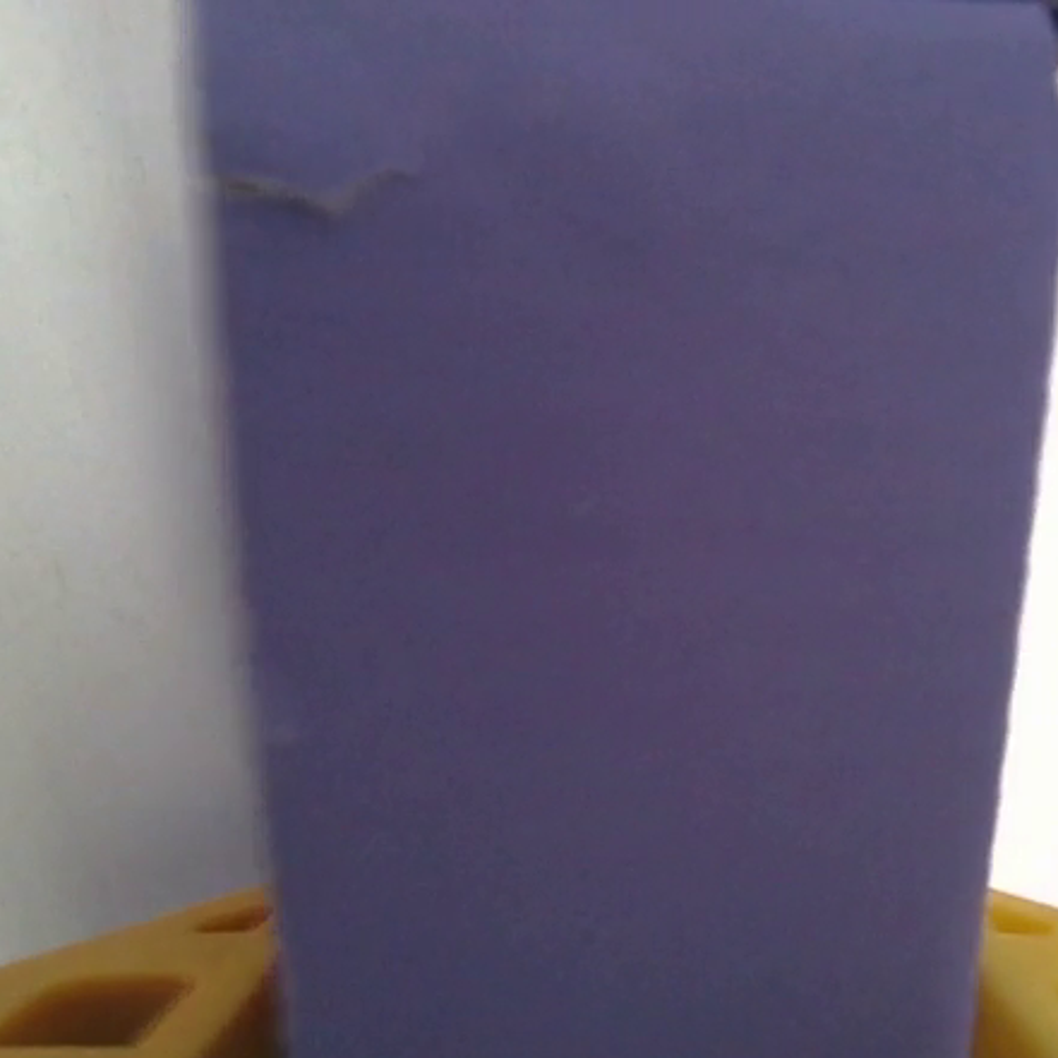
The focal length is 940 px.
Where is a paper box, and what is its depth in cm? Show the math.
Position in the image: (634, 574)
Edges: (243, 575), (1023, 575)
Size in pixels = 1023 - 243 = 780 px
Real size ≈ 4.6 cm
Depth = focal length × real size / size in pixels = 940 × 4.6 / 780 = 5.5 cm
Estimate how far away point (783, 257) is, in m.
0.051
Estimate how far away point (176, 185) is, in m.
0.115
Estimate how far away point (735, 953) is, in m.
0.061
